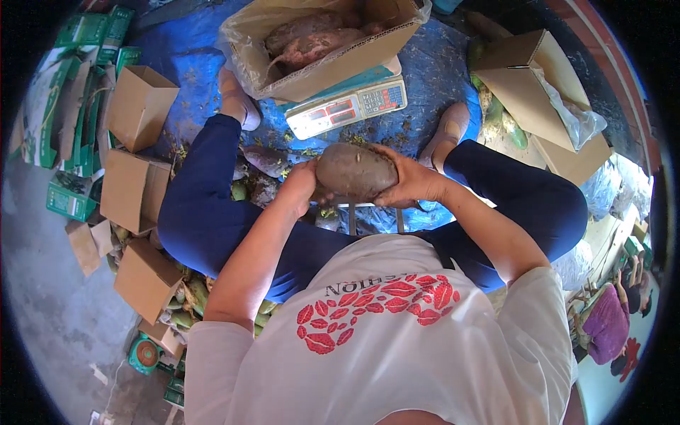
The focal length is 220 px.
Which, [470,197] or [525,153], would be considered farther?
[525,153]

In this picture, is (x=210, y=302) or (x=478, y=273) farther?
(x=478, y=273)

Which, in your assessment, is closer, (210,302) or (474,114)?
(210,302)

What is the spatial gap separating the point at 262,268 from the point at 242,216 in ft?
0.291

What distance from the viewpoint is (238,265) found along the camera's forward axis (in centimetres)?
28.4

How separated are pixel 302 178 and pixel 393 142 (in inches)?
14.66

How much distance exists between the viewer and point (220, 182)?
0.363m

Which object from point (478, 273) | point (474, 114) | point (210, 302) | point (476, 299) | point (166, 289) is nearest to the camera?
point (476, 299)

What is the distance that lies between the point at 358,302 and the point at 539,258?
0.961ft

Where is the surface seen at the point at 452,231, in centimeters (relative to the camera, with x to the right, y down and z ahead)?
(24.1, 2.3, 40.0)

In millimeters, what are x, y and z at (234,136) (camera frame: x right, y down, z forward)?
(-233, -197, 447)

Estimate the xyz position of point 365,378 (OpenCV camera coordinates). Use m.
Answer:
(0.026, 0.133, 0.148)

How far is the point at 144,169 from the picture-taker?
0.468 m

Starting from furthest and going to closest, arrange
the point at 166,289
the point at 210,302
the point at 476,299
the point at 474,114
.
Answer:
1. the point at 166,289
2. the point at 474,114
3. the point at 210,302
4. the point at 476,299

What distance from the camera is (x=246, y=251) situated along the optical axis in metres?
0.289

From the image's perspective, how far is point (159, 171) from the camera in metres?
0.598

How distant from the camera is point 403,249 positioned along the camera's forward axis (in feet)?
1.015

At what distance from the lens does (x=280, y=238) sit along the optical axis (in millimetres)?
319

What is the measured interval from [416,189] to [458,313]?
0.612ft

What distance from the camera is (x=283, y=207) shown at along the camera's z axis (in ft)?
1.013

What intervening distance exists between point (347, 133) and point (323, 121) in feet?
0.268

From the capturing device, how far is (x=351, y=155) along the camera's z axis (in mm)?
303

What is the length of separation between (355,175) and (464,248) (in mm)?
248
